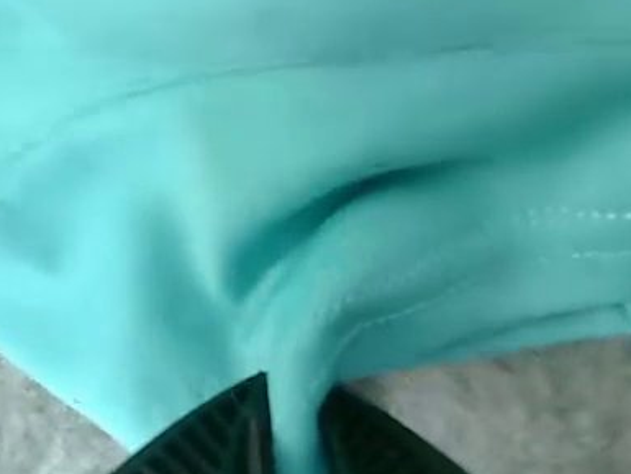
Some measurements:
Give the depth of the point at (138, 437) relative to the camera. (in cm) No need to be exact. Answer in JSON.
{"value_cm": 13}
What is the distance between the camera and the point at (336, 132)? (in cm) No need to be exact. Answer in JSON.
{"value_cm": 12}
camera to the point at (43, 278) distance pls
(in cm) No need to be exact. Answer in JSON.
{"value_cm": 13}
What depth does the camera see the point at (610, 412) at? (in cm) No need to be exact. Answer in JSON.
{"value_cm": 13}
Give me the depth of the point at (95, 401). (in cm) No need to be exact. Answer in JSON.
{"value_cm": 14}
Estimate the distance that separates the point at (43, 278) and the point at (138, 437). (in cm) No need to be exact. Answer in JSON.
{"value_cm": 3}
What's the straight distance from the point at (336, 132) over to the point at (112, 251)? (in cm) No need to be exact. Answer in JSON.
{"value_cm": 4}
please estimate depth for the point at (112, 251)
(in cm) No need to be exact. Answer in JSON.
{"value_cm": 13}
